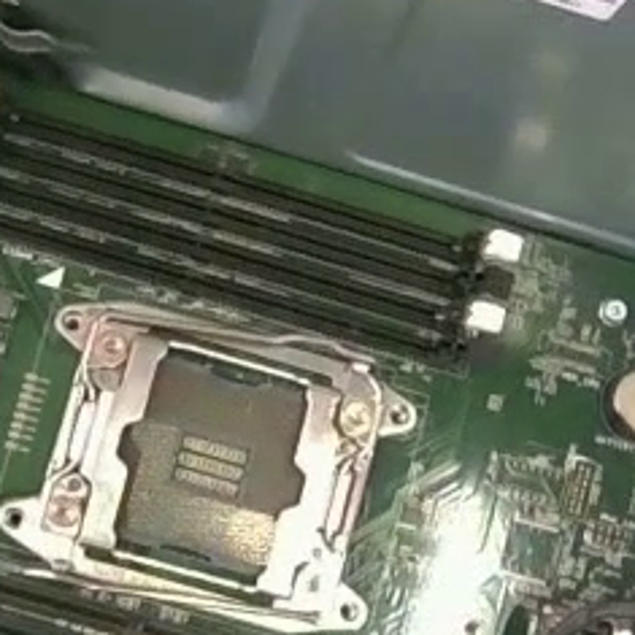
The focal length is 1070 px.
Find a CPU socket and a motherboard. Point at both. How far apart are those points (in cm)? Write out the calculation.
CPU socket: at (214, 444), depth: about 29.1 cm
Motherboard: at (101, 466), depth: about 28.4 cm
Gap across the image: about 3.1 cm
Depth gap = 29.1 - 28.4 = 0.7 cm
Distance = sqrt(gap across the image^2 + depth gap^2) = sqrt(3.1^2 + 0.7^2) = 3.2 cm
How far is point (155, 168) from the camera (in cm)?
29.7
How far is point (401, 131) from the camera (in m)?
0.274
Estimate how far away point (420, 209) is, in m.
0.304
